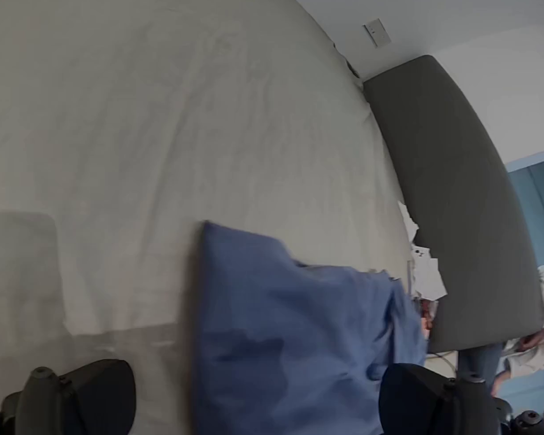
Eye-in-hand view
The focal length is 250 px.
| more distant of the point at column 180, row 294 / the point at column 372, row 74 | The point at column 372, row 74. |
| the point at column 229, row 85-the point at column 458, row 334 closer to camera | The point at column 229, row 85. |
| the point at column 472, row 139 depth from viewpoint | 864 millimeters. |
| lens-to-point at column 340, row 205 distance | 318 millimeters. |
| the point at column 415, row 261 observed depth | 830 millimeters. |
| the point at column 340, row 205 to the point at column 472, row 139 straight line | 1026 millimeters. |
